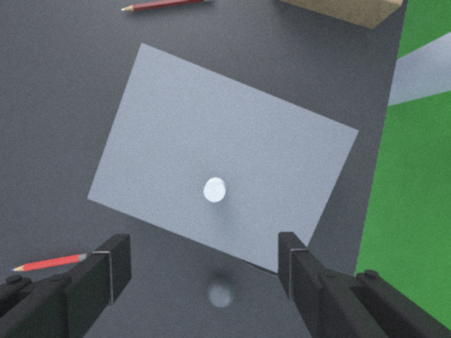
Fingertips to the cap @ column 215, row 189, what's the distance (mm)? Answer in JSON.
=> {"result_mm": 107}
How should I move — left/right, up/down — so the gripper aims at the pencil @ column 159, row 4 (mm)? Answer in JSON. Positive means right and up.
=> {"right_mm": -74, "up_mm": 254}
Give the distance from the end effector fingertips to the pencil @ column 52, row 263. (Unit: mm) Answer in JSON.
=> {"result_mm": 349}
